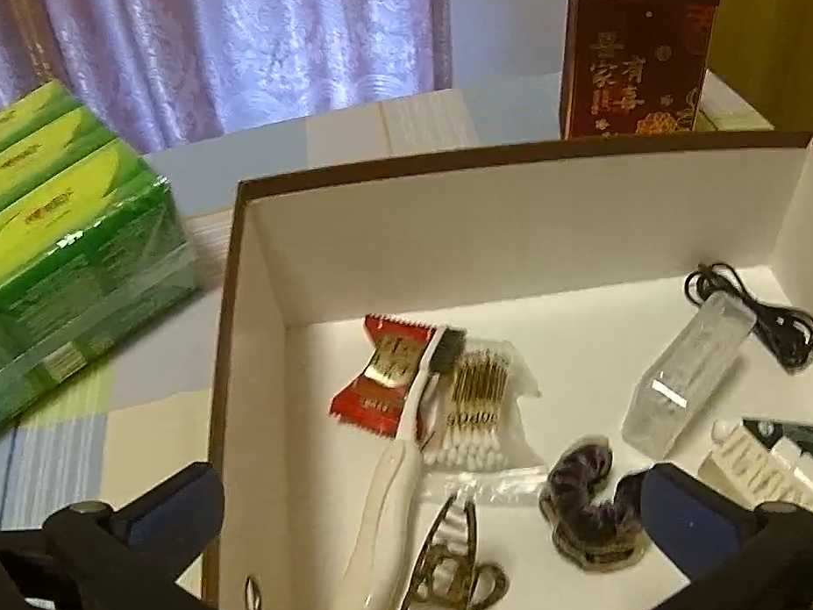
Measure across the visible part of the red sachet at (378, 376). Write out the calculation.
Real size ≈ 6.7 cm
Endpoints: (359, 427), (400, 319)
Size in the image = √((400 − 359)² + (427 − 319)²) = 116 px
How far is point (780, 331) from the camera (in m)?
0.363
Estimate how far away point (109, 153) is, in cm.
38.7
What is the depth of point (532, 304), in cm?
40.9
